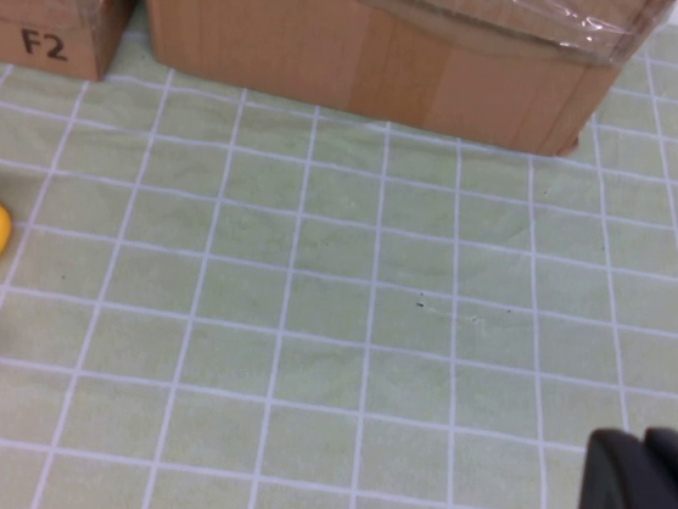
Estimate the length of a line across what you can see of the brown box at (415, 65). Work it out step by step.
Physical size ≈ 27.9 cm
Edge pixels: (169, 65), (618, 65)
Size in pixels = 618 - 169 = 449 px
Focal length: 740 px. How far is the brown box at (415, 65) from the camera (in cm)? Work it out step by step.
Distance from the camera = focal length * physical size / size in pixels = 740 * 27.9 / 449 = 46.0 cm
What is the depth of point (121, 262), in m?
0.416
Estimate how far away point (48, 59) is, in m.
0.464
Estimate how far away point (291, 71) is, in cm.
47.5
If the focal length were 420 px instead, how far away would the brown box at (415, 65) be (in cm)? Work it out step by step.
Distance from the camera = focal length * physical size / size in pixels = 420 * 27.9 / 449 = 26.1 cm
